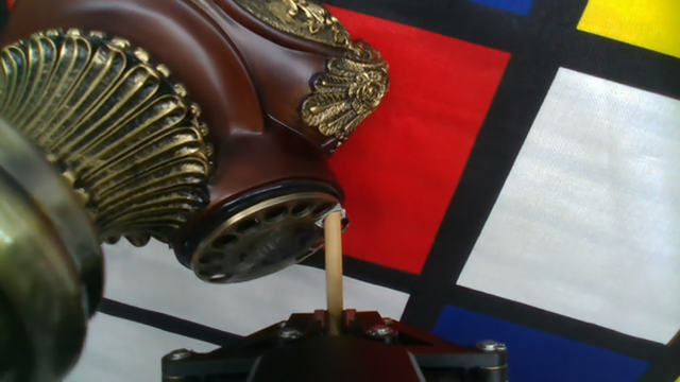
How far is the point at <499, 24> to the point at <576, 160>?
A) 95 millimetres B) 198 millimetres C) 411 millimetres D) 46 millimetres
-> A
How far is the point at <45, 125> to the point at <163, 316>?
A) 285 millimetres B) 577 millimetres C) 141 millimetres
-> A
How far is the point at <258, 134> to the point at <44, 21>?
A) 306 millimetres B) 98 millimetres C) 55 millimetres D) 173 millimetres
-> B
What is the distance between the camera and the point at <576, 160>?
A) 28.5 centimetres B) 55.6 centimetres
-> A
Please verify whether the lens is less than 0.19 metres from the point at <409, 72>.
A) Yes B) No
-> B
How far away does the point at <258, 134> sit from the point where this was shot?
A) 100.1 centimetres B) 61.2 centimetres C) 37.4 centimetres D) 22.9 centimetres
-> D
